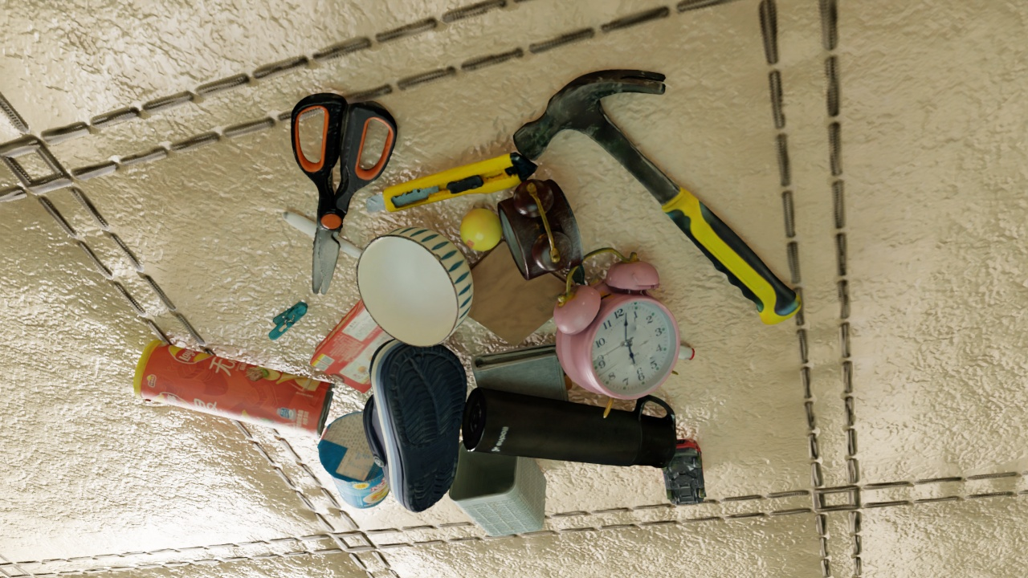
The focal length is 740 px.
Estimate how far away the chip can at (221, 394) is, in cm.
87.0
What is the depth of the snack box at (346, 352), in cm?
82.1
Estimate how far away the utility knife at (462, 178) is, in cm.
65.6
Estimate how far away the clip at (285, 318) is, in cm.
81.5
